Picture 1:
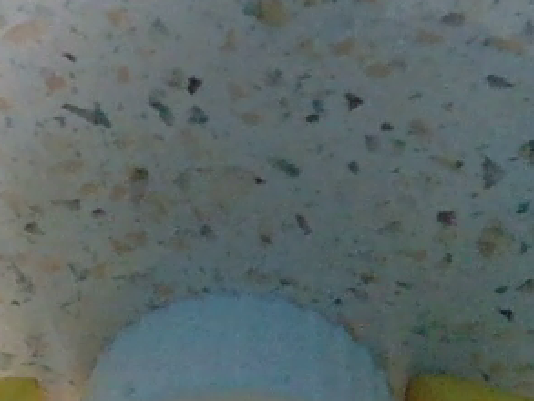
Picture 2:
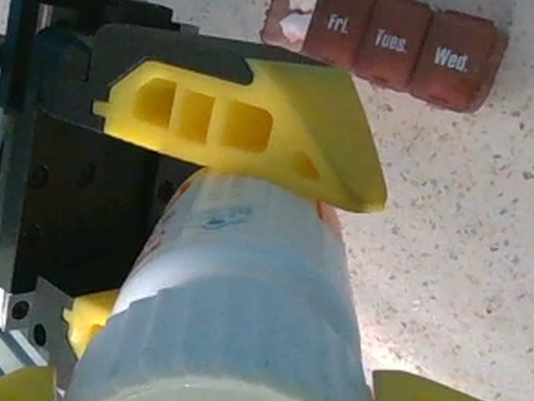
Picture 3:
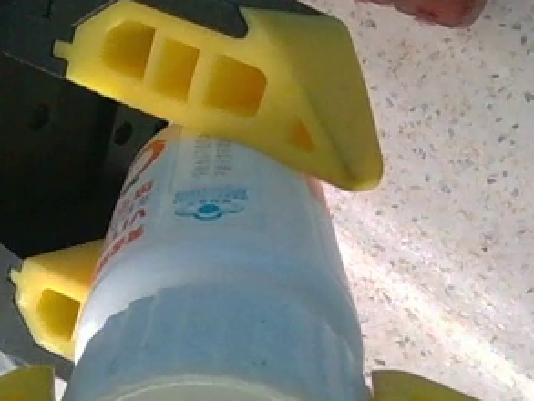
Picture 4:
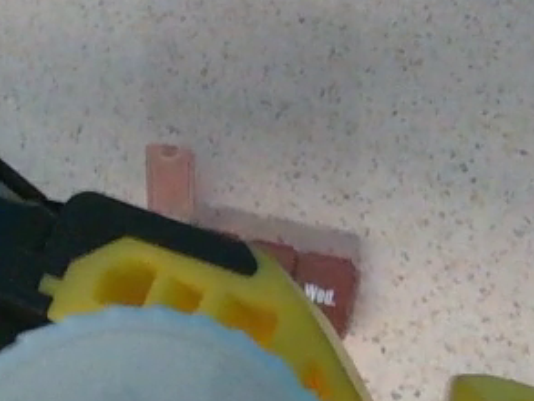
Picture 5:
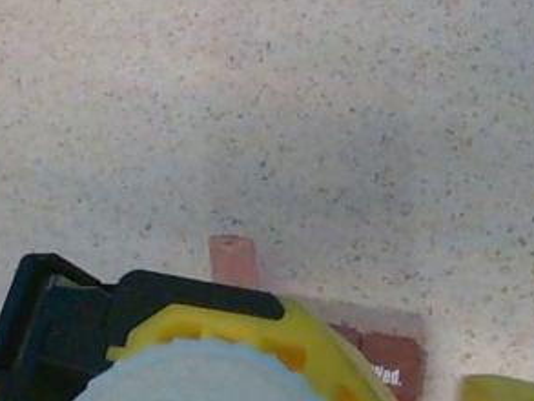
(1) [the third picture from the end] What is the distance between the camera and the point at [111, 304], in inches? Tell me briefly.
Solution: Close to 3.7 inches.
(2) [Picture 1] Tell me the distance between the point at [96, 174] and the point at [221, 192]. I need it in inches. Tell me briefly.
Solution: Best guess: 0.6 inches.
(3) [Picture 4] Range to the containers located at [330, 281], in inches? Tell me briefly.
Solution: Close to 13.4 inches.
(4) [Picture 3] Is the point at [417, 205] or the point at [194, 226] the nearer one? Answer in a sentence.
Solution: It's the point at [194, 226].
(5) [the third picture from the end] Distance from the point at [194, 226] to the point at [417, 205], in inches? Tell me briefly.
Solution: Roughly 8.3 inches in a straight line.
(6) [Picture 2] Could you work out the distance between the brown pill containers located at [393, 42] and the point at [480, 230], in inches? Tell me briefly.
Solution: Roughly 3.6 inches.
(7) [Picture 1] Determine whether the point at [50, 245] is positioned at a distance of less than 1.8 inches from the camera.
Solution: no
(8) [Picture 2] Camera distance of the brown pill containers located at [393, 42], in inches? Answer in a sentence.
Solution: That's 12.4 inches.
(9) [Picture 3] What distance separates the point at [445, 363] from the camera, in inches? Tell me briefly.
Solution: About 12.0 inches from the camera.
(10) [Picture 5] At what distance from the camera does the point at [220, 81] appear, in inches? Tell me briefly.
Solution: Close to 18.6 inches.
